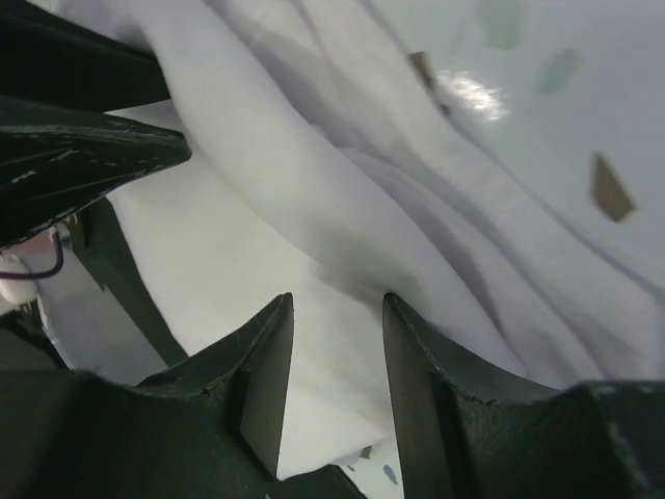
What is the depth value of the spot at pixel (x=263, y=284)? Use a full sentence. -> In camera coordinates, the spot at pixel (x=263, y=284) has a depth of 7.9 in.
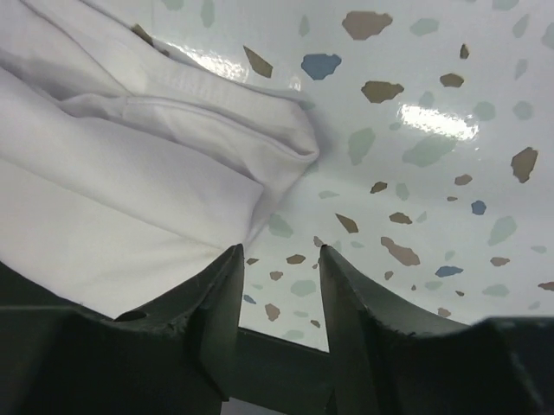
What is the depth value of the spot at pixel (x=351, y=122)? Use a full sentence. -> In camera coordinates, the spot at pixel (x=351, y=122) has a depth of 6.9 in.
